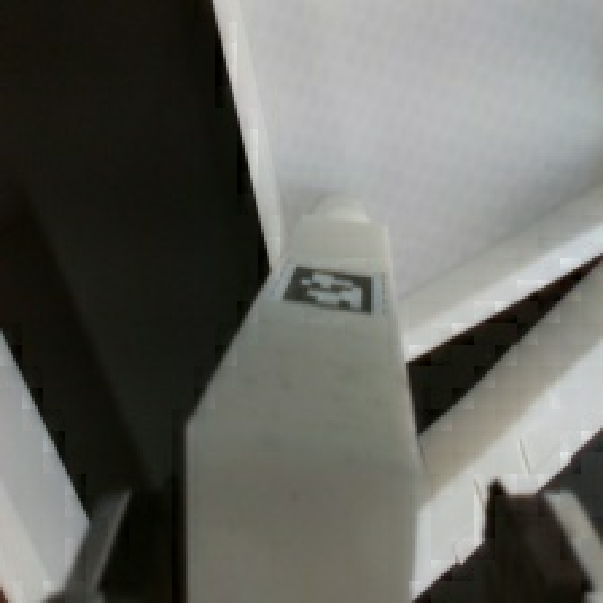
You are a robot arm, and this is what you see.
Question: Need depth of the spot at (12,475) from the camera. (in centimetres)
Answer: approximately 18.5 cm

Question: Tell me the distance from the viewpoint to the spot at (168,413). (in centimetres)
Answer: approximately 20.5 cm

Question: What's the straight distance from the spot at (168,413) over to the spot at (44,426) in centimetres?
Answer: approximately 6.0 cm

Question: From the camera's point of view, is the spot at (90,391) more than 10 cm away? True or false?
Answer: true

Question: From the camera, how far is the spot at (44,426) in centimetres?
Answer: approximately 20.6 cm

